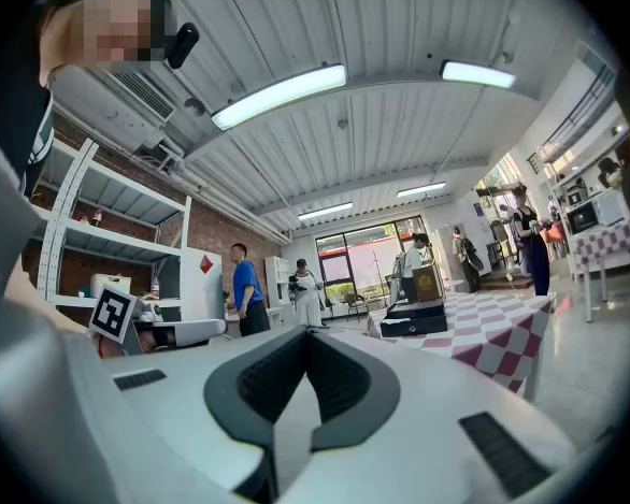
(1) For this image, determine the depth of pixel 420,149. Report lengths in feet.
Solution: 7.9 feet
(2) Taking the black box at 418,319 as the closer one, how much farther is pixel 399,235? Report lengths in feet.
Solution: 13.8 feet
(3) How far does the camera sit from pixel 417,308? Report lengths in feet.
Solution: 2.1 feet
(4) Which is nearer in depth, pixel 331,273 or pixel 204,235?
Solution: pixel 204,235
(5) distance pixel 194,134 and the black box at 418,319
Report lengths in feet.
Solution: 8.9 feet
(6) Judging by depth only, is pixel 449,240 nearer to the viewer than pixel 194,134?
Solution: no
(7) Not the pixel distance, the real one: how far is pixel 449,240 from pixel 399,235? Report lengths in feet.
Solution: 4.9 feet
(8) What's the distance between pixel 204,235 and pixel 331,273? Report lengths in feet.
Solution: 12.0 feet
